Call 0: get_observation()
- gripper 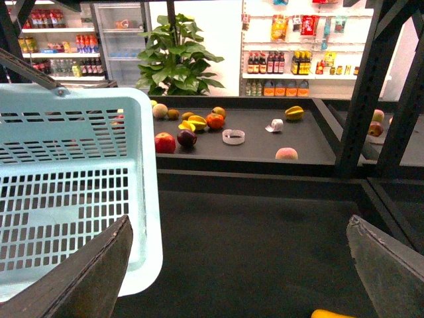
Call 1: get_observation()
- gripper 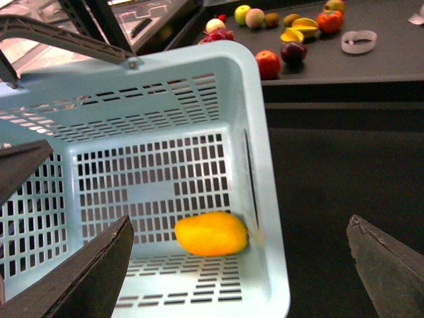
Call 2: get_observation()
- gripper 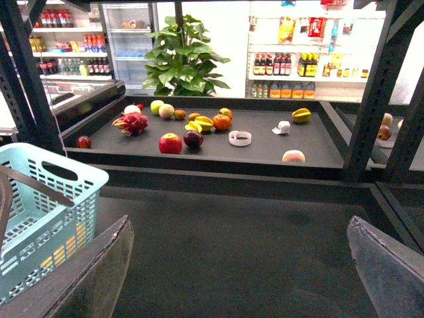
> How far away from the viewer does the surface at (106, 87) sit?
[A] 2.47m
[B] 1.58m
[B] 1.58m
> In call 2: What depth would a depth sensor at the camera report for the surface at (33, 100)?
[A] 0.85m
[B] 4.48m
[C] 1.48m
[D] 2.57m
[A] 0.85m
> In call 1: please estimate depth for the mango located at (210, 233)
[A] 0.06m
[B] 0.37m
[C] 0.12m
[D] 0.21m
[B] 0.37m
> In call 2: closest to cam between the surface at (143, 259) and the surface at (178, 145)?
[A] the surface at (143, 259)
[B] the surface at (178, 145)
[A] the surface at (143, 259)
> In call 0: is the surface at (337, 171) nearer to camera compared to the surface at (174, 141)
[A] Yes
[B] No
[A] Yes
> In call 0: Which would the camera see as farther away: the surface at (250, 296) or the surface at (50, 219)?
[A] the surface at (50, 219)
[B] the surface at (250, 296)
[B] the surface at (250, 296)
